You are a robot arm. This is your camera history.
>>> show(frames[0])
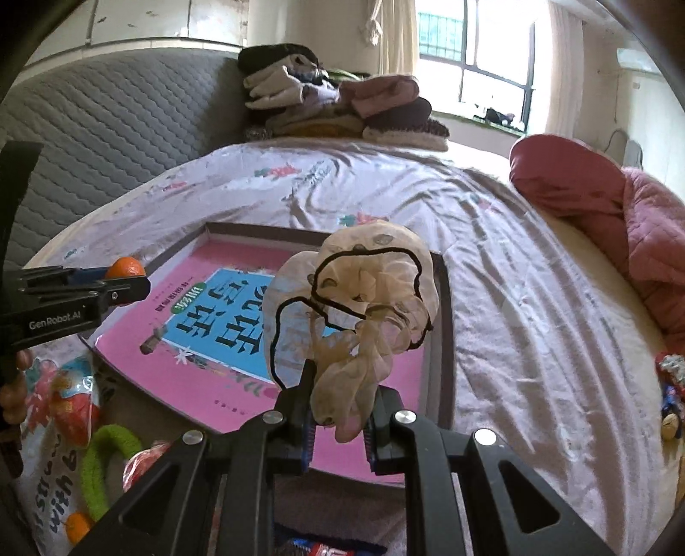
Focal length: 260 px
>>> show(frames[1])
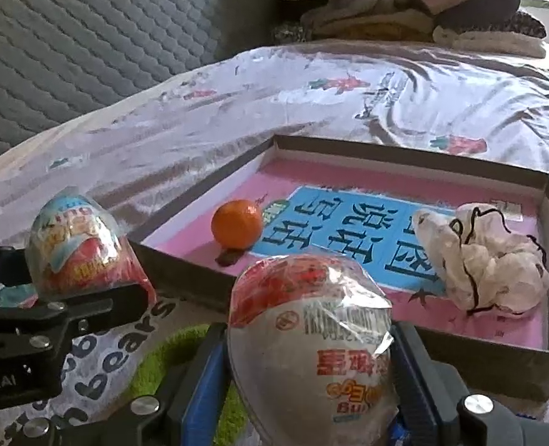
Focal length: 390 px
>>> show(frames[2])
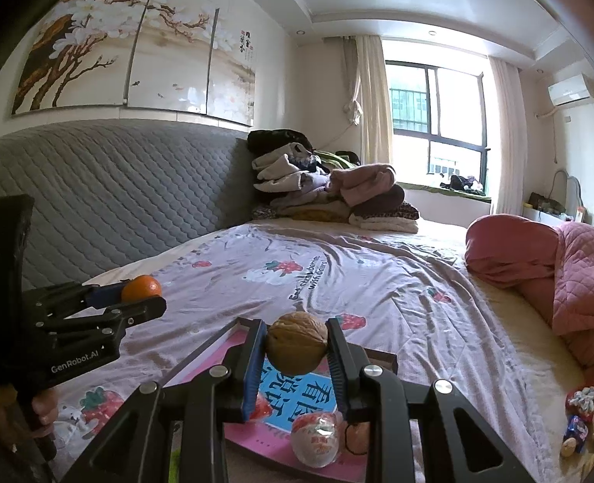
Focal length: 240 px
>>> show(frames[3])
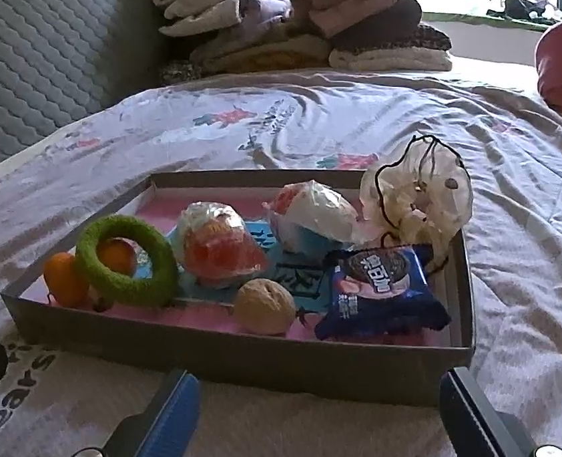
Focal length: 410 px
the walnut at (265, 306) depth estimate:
8.3 inches
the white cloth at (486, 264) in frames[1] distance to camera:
6.9 inches
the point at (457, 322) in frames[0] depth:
8.8 inches
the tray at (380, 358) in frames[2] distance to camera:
13.0 inches
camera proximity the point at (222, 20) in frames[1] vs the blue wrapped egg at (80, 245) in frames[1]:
the blue wrapped egg at (80, 245) in frames[1]
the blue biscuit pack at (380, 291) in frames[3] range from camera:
8.0 inches
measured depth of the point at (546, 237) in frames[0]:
13.2 inches
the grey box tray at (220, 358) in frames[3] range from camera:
7.6 inches
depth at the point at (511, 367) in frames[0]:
7.1 inches
